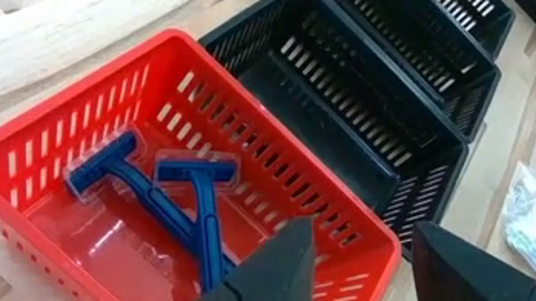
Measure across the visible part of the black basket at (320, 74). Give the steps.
Actual size ≈ 15.4 cm
Edge pixels: (253, 6), (445, 205)
Size in pixels = √((445 − 253)² + (205 − 6)²) = 277 px
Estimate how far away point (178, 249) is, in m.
0.24
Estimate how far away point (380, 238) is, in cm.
24.2
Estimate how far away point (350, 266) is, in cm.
24.8
